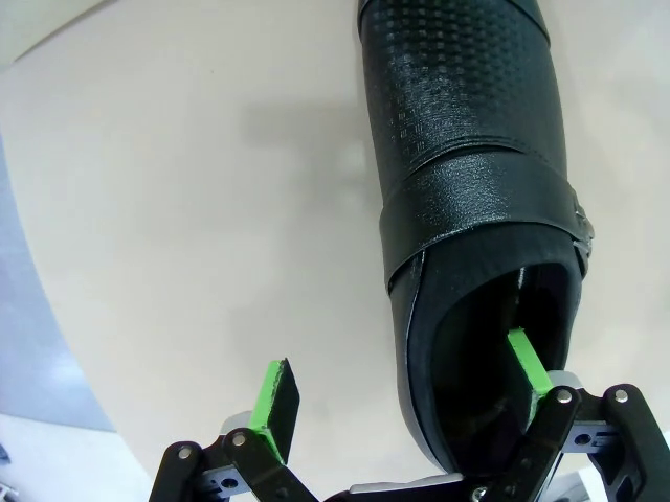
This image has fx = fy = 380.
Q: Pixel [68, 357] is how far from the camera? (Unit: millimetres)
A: Around 1405 millimetres.
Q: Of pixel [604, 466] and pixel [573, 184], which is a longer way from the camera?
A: Pixel [573, 184].
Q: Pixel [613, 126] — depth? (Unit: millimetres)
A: Approximately 166 millimetres.
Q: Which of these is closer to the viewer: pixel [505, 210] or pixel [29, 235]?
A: Pixel [505, 210], by the look of it.
